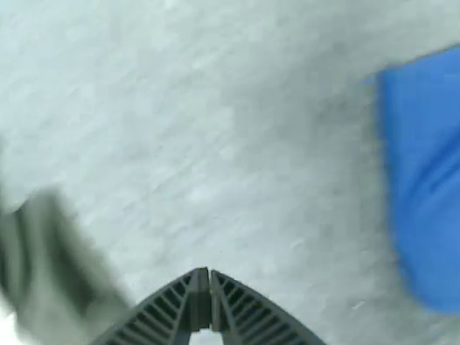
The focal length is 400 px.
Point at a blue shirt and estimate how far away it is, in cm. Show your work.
Location: (452, 200)
Endpoints: (445, 52), (445, 312)
Span in the image = 312 - 52 = 260 px
Actual span: about 15.8 cm
Distance = focal length * actual span / span in the image = 400 * 15.8 / 260 = 24.3 cm
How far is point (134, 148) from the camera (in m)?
0.25
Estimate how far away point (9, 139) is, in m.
0.25
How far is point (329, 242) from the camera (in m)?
0.25
